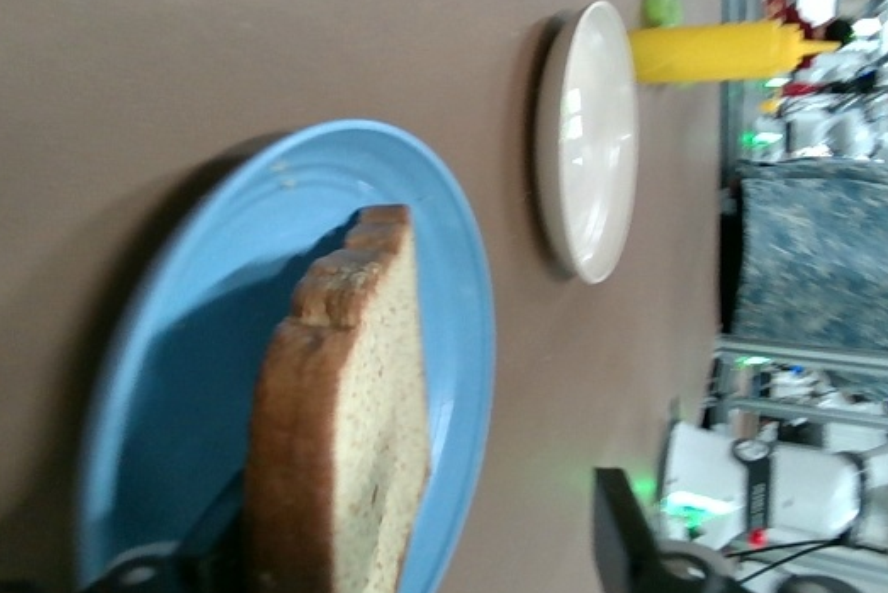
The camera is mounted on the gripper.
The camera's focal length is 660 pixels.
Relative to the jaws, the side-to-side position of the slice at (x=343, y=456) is 17 millimetres left.
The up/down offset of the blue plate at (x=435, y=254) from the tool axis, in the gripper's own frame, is 46 millimetres up.
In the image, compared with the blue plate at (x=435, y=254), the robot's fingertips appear lower.
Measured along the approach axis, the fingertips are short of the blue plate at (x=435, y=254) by 124 millimetres.
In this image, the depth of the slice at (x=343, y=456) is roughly 136 millimetres.
